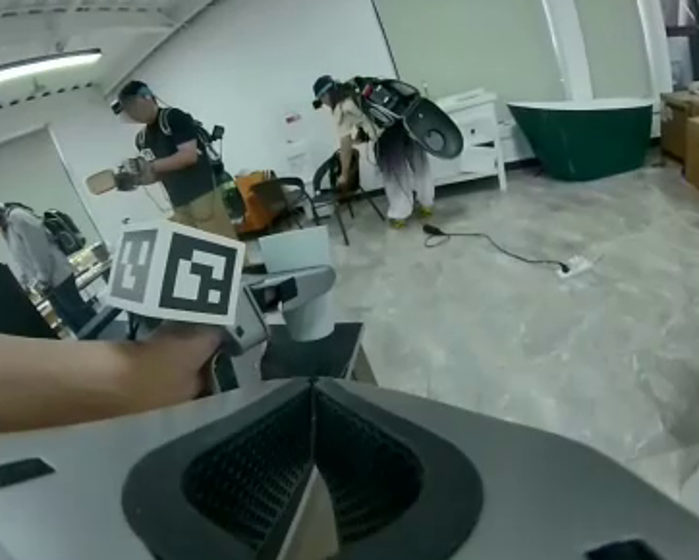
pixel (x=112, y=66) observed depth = 2.5 metres
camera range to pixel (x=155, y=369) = 0.2 metres
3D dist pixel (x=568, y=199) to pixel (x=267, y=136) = 3.0 metres
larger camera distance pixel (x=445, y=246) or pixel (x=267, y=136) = pixel (x=267, y=136)
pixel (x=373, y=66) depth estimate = 2.3 metres
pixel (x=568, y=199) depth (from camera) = 1.8 metres
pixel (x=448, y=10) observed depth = 1.9 metres
